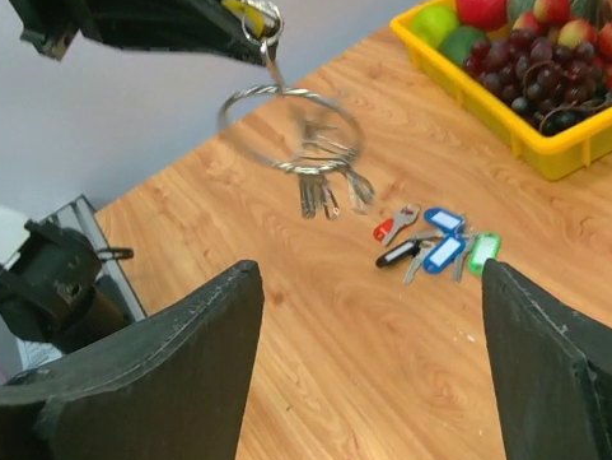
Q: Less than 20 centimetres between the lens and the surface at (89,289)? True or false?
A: false
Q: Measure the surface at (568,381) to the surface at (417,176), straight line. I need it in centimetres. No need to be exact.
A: Around 53 centimetres, point to point.
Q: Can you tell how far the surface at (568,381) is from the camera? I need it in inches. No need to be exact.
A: Looks like 3 inches.
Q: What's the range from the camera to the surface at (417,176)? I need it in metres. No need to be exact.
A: Looks like 0.60 metres.
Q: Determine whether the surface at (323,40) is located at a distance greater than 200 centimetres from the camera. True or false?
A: false
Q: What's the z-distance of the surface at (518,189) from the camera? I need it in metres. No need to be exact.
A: Roughly 0.53 metres.
